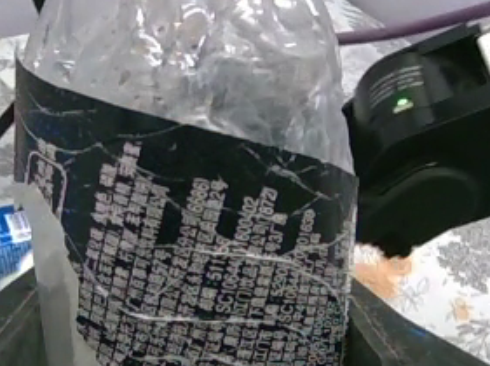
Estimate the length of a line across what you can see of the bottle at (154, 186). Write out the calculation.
Real span ≈ 4.9 cm
Opposite edges: (20, 186), (354, 186)
Apparent span = 354 - 20 = 334 px
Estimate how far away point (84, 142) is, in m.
0.09
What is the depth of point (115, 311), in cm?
9.3
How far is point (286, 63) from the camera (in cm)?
9.3
